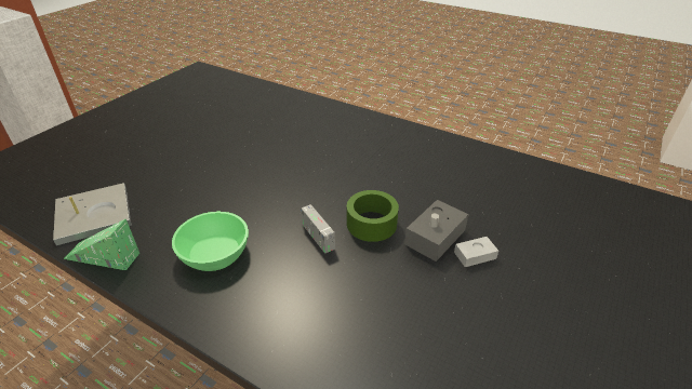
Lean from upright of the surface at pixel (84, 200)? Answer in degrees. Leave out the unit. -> 90
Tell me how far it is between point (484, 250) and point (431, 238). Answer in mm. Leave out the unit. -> 102
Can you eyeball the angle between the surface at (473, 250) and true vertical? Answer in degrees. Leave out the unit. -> 83
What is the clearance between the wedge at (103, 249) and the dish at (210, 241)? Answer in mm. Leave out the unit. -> 73
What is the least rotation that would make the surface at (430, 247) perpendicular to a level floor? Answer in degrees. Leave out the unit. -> 1
